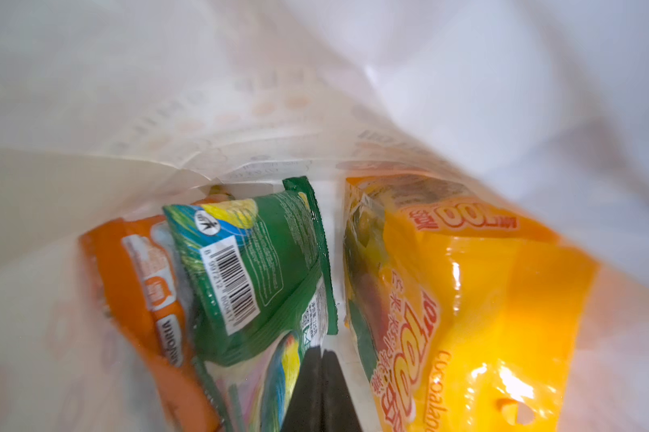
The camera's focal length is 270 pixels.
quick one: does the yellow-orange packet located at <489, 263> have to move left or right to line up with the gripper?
Left.
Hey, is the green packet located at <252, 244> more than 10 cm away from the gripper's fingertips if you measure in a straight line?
No.
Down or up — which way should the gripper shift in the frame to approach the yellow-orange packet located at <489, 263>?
Up.
